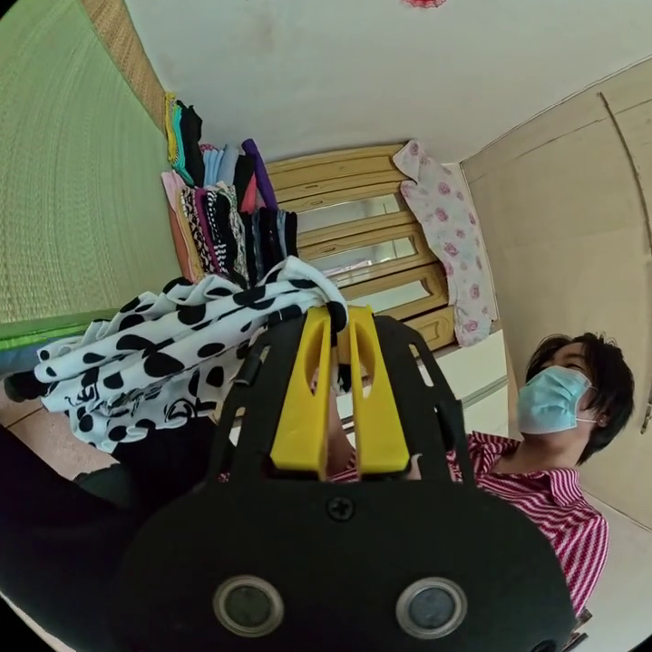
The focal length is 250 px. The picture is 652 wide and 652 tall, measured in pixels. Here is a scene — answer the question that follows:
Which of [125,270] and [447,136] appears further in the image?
[447,136]

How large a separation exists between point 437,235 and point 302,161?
149.0 centimetres

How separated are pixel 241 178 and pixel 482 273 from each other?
2397 millimetres

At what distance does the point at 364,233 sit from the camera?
2.298 metres

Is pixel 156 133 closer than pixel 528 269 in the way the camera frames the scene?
Yes

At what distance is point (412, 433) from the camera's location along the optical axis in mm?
69

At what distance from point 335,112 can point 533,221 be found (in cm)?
258.5

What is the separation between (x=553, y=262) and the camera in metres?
2.167

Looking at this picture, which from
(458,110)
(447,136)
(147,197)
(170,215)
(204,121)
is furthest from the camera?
(447,136)

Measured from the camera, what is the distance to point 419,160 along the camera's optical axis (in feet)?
7.156

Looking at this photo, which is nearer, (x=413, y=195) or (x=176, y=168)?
(x=176, y=168)

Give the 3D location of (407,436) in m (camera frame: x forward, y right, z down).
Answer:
(0.068, 0.023, 0.033)

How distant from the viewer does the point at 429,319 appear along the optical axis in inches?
92.73

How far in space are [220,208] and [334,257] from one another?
1471 millimetres

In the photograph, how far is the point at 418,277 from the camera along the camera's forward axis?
238.6 cm

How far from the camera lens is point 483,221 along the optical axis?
3.018m

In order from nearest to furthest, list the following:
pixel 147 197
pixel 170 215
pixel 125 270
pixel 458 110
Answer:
pixel 125 270
pixel 147 197
pixel 170 215
pixel 458 110

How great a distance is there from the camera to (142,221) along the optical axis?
70.0cm

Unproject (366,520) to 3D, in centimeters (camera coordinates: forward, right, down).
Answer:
(4.6, 0.8, 4.3)

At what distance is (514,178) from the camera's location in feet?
7.474

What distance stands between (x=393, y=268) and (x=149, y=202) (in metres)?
2.094

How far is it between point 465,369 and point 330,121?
273.8 cm

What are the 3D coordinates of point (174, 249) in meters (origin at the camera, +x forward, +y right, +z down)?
(0.955, -0.656, -0.319)
